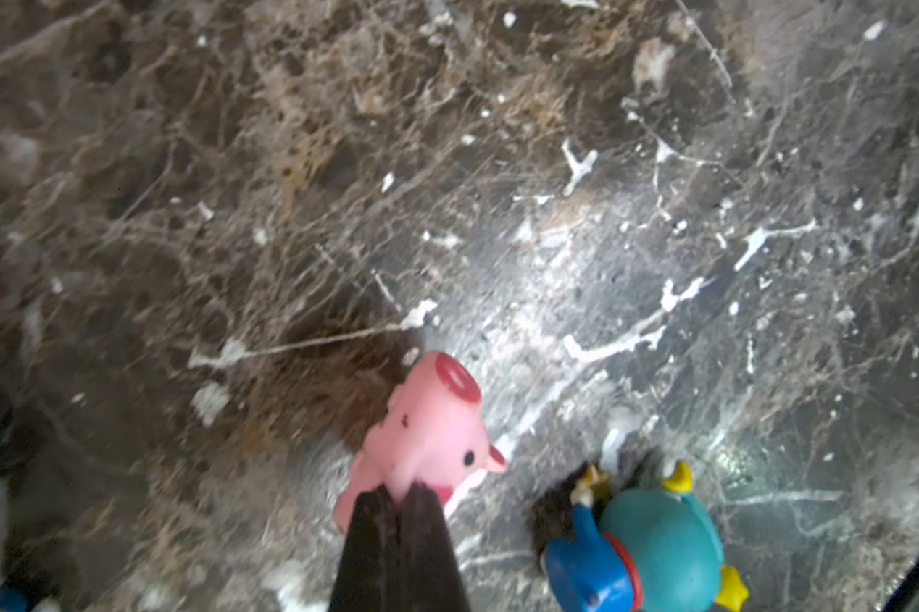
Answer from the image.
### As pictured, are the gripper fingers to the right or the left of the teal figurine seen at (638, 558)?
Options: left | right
left

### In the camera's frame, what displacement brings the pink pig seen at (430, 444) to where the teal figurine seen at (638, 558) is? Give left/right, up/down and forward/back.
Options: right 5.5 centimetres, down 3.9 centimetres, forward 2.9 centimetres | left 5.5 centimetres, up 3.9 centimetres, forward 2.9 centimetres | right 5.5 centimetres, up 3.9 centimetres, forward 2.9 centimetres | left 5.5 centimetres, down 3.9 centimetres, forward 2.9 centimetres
right 5.5 centimetres, down 3.9 centimetres, forward 2.9 centimetres

